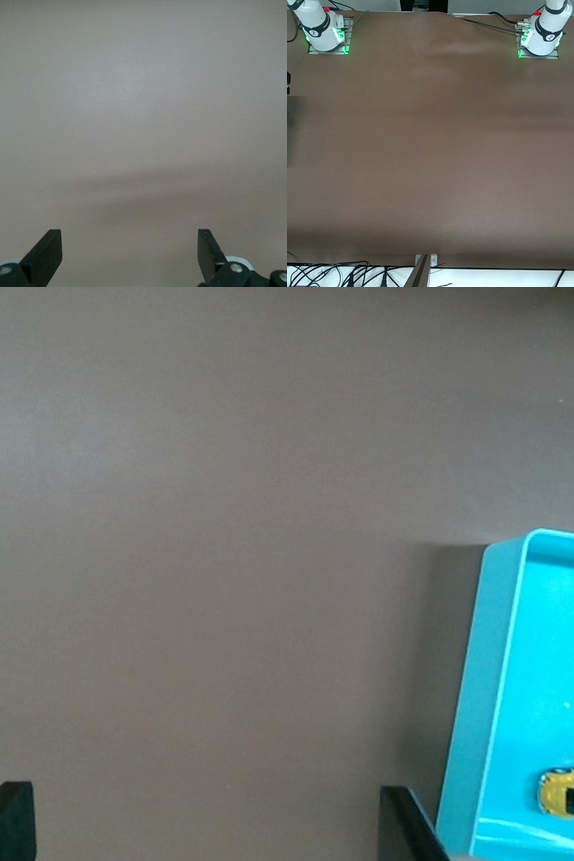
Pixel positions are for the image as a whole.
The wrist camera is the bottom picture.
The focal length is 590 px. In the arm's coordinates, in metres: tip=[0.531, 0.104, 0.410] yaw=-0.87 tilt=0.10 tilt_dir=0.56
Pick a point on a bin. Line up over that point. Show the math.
Bin: pixel (492, 673)
Spot straight below the gripper: (230, 638)
Gap right in the image ≈ 0.228 m
Gap up in the image ≈ -0.028 m
Image right, in the arm's axes = (cos(yaw), sin(yaw)) = (cos(-0.87), sin(-0.87)) = (0.645, -0.764)
Image up, in the arm's axes = (-sin(yaw), cos(yaw)) = (0.764, 0.645)
Move = gap right * image right + gap up * image up = 0.228 * (0.645, -0.764) + (-0.028) * (0.764, 0.645) = (0.126, -0.192) m
Goal = tip + move = (0.531, 0.104) + (0.126, -0.192) = (0.657, -0.088) m
Length of the move = sqrt(0.126^2 + (-0.192)^2) = 0.230 m
Lined up before moving (within 0.02 m)? 0.230 >= 0.02, so no
